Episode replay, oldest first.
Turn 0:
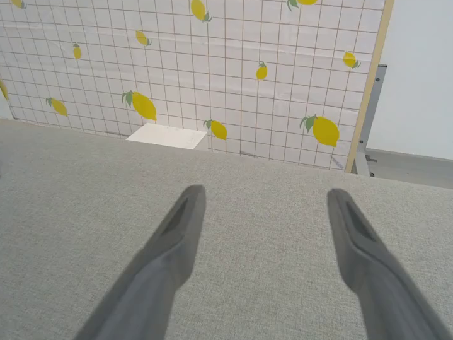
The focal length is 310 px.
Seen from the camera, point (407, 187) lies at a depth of sixteen inches.
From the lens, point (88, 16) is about thirty-seven inches away.
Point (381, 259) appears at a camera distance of three inches.
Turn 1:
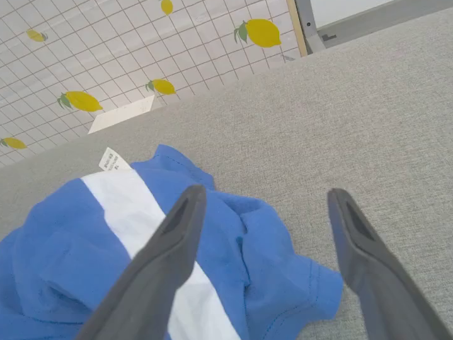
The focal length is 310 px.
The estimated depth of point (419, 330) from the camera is two inches.
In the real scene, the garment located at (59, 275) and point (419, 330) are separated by seven inches, point to point.
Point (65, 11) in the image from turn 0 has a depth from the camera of thirty-seven inches.
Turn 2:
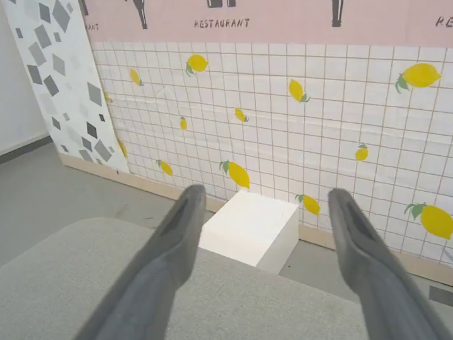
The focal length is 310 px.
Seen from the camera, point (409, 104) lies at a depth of twenty-five inches.
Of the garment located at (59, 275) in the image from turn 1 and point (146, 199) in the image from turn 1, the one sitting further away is point (146, 199) in the image from turn 1.
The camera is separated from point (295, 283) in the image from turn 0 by eleven inches.
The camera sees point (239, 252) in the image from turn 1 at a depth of seven inches.
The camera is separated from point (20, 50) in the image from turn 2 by fifty-six inches.
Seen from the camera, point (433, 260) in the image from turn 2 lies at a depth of thirty inches.
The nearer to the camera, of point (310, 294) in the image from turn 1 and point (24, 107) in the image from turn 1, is point (310, 294) in the image from turn 1.
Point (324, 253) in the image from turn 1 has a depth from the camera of eight inches.
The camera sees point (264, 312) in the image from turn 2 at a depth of sixteen inches.
